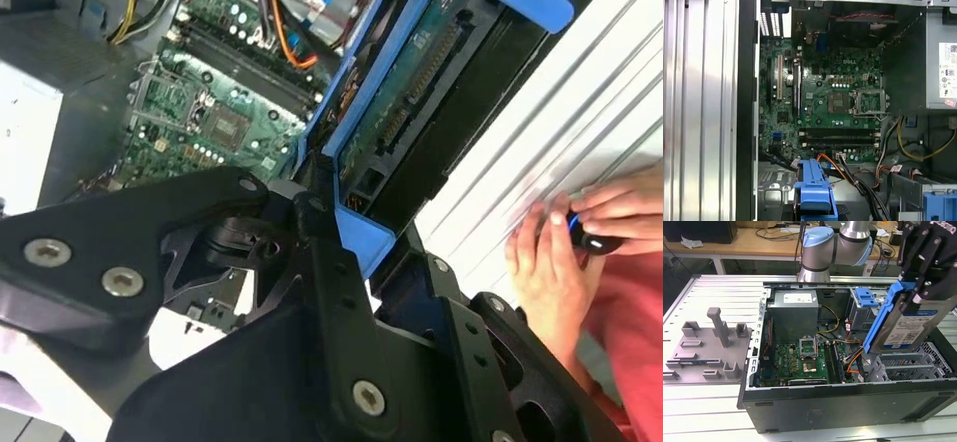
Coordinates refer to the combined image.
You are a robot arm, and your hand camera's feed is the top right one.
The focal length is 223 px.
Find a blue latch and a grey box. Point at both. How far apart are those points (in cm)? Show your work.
Blue latch: pixel (951, 210), depth ≈ 29.9 cm
Grey box: pixel (951, 53), depth ≈ 31.1 cm
Offset in the image plane ≈ 21.8 cm
Depth offset = 31.1 − 29.9 = 1.2 cm
Straight-line distance = √(offset in the image plane² + depth offset²) = √(21.8² + 1.2²) = 21.8 cm
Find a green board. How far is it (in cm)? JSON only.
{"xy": [834, 104], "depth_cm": 44.2}
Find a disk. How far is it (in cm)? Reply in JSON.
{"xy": [813, 185], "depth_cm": 14.0}
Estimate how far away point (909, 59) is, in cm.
35.6
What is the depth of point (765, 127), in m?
0.436
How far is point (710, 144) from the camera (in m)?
0.453
